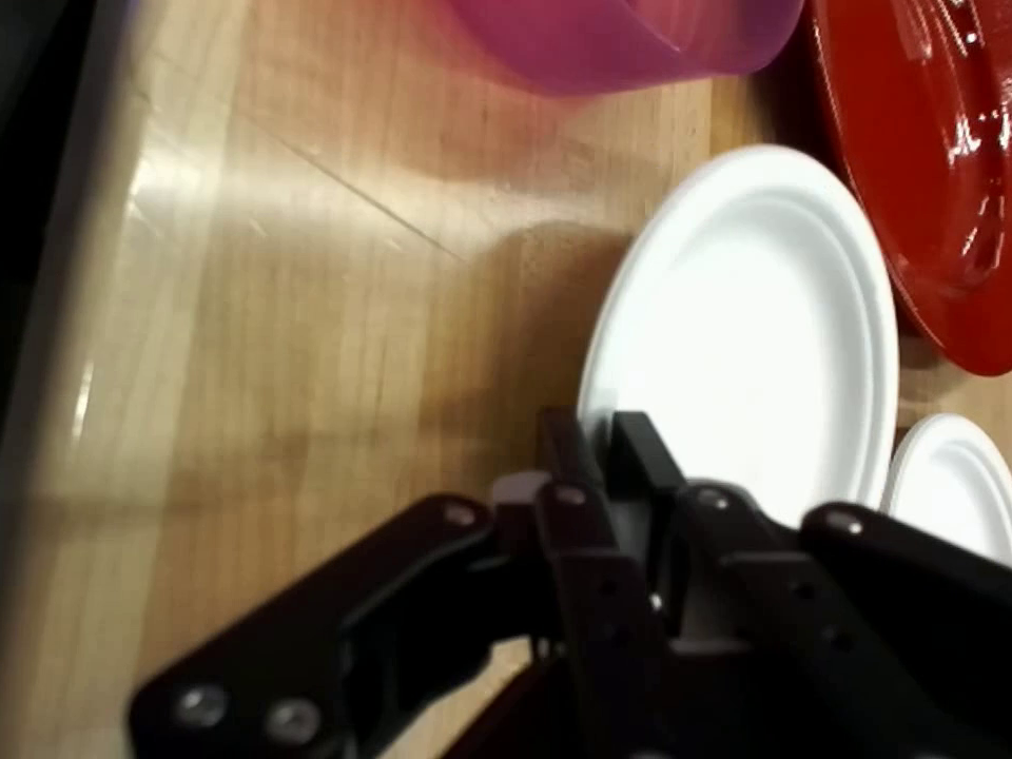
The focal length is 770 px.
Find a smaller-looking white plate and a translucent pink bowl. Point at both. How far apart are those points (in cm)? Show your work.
Smaller-looking white plate: pixel (953, 497), depth: about 32.9 cm
Translucent pink bowl: pixel (583, 45), depth: about 17.3 cm
Gap across the image: about 22.1 cm
Depth gap = 32.9 - 17.3 = 15.6 cm
Total distance = sqrt(gap across the image^2 + depth gap^2) = sqrt(22.1^2 + 15.6^2) = 27.1 cm
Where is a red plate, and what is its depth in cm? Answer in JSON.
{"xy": [935, 112], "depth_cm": 37.7}
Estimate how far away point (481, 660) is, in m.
0.123
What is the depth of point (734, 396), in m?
0.220
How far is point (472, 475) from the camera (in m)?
0.177
